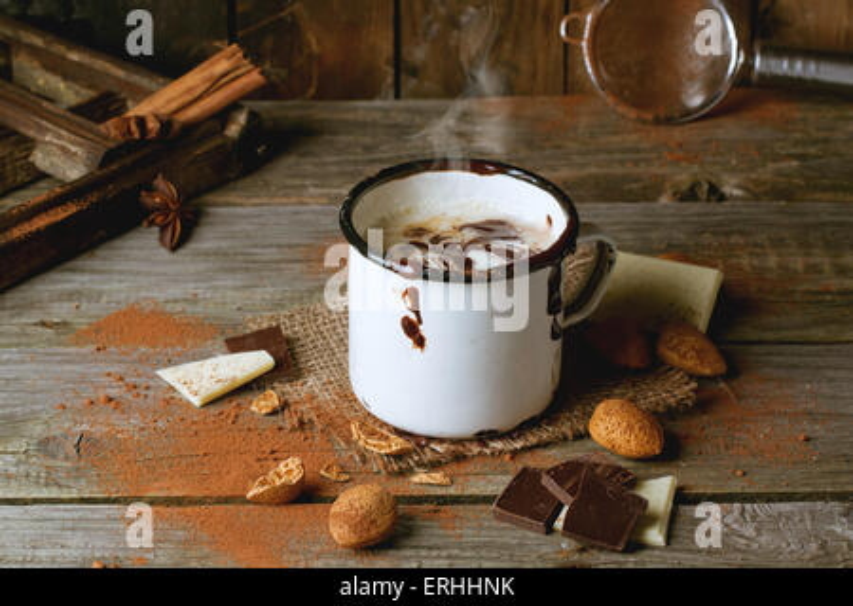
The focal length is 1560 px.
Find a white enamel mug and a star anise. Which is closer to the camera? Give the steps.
White enamel mug: pixel (461, 320), depth ≈ 51.2 cm
Star anise: pixel (167, 213), depth ≈ 66.6 cm
Depths: 51.2 < 66.6
Closer to the camera: white enamel mug
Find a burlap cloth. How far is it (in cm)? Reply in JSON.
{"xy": [558, 423], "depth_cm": 54.6}
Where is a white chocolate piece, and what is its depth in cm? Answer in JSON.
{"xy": [660, 290], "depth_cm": 60.2}
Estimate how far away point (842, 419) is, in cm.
55.1
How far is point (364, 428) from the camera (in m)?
0.543
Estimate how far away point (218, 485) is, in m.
0.521
